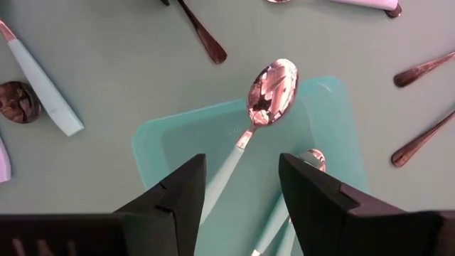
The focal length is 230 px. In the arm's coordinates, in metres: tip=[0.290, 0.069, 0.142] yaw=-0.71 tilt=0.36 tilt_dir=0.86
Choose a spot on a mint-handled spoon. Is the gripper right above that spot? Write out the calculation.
Mint-handled spoon: pixel (272, 92)
Going straight down, the gripper lands at: (236, 144)
Error right in the image ≈ 0.025 m
Error up in the image ≈ 0.046 m
Image right, in the arm's axes = (cos(yaw), sin(yaw)) = (cos(-0.71), sin(-0.71)) = (0.758, -0.652)
Image up, in the arm's axes = (-sin(yaw), cos(yaw)) = (0.652, 0.758)
Move = error right × image right + error up × image up = 0.025 × (0.758, -0.652) + 0.046 × (0.652, 0.758) = (0.049, 0.019) m
New position = tip + move = (0.290, 0.069) + (0.049, 0.019) = (0.339, 0.088) m
Length of the move = √(0.049² + 0.019²) = 0.053 m
Lined up (within 0.02 m)? 0.053 ≥ 0.02, so no
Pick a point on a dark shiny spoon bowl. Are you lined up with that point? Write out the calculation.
Dark shiny spoon bowl: pixel (19, 102)
Going straight down, the gripper lands at: (236, 144)
Error right in the image ≈ -0.219 m
Error up in the image ≈ 0.042 m
Image right, in the arm's axes = (cos(yaw), sin(yaw)) = (cos(-0.71), sin(-0.71)) = (0.758, -0.652)
Image up, in the arm's axes = (-sin(yaw), cos(yaw)) = (0.652, 0.758)
Move = error right × image right + error up × image up = -0.219 × (0.758, -0.652) + 0.042 × (0.652, 0.758) = (-0.139, 0.175) m
New position = tip + move = (0.290, 0.069) + (-0.139, 0.175) = (0.151, 0.244) m
Length of the move = √((-0.139)² + 0.175²) = 0.223 m
Lined up (within 0.02 m)? 0.223 ≥ 0.02, so no
